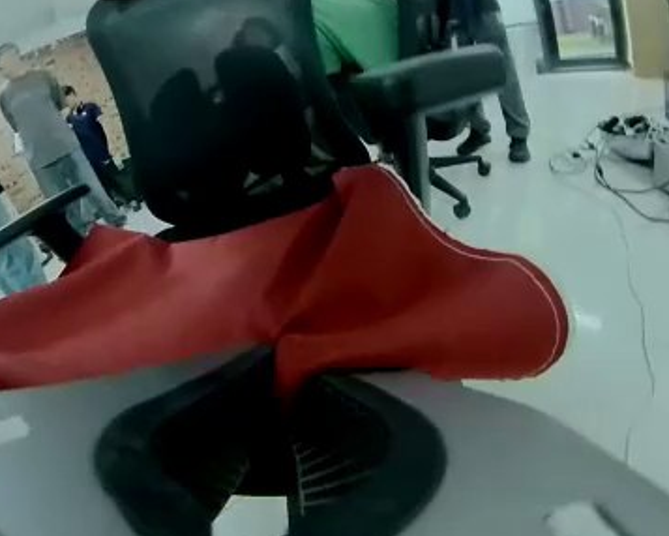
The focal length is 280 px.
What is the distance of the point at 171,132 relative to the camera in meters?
0.41

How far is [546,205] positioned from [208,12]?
117.5 cm

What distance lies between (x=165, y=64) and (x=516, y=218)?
43.48 inches

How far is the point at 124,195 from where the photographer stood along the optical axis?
239.5 centimetres

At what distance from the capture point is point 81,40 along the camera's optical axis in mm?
1799

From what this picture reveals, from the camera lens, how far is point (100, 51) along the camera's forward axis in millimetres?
341

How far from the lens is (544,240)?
2.653ft

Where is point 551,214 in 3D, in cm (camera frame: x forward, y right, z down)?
(87.5, 76.3, -14.9)

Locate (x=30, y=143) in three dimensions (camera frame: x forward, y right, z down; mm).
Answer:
(974, -1779, -642)

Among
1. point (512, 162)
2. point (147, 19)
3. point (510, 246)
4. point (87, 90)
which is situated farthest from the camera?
point (87, 90)

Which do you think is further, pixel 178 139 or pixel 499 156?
pixel 499 156

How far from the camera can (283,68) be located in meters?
0.37

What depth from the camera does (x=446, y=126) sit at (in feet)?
2.68

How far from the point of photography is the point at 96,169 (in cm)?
198.4

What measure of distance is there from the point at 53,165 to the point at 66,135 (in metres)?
0.21

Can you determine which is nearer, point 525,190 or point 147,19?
point 147,19

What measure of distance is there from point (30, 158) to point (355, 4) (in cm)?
193.9

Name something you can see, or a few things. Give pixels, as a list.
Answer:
- cloth (415,283)
